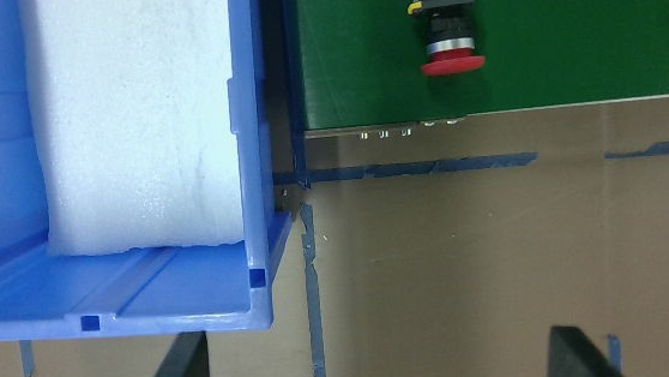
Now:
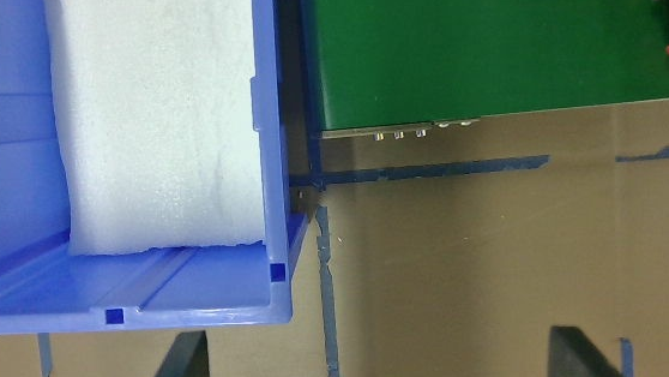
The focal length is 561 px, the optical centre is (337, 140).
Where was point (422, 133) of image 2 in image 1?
[407, 132]
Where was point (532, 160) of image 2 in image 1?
[520, 157]
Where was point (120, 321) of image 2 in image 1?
[96, 328]
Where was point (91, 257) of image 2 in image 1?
[71, 258]
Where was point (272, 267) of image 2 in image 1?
[252, 272]
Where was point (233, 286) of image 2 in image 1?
[213, 289]
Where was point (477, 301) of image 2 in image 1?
[464, 300]
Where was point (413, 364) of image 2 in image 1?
[399, 362]
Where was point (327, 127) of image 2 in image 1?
[309, 127]
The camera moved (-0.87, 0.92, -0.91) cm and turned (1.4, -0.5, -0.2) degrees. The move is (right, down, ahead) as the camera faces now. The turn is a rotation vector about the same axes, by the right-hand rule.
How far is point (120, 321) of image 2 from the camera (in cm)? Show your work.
In image 1: (96, 328)
Lens distortion: small
Corrected for the turn = (96, 328) rotated by (-1.4, 0.5, 0.2) degrees = (99, 342)
Parallax in x = 99 - 120 = -21 px
Pixels from centre = 99 - 337 = -238 px
Depth = (focal length × move right - pixels from centre × move ahead) / parallax = (561 × (-0.87) - (-238) × (-0.91)) / (-21) = (-488.07 - 216.58) / (-21) = -704.65 / (-21) = 33.6 cm
